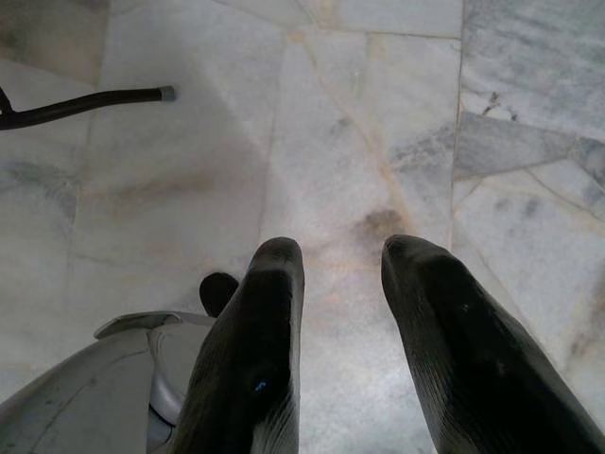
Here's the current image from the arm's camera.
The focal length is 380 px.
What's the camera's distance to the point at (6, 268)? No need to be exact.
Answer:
68cm
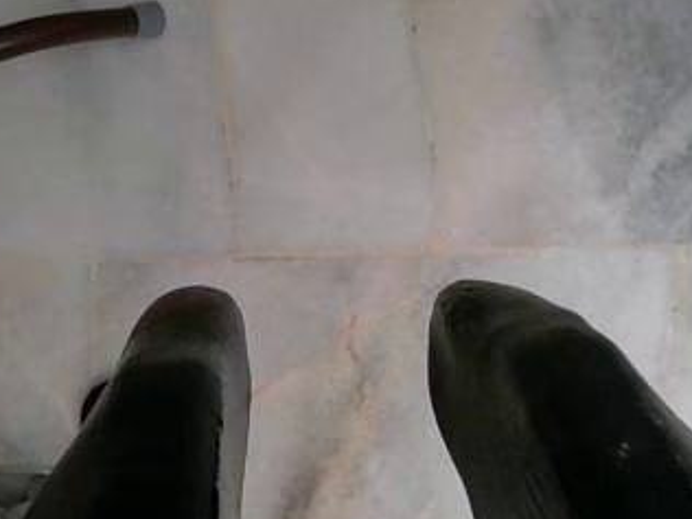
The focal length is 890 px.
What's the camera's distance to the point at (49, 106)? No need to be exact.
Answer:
68cm
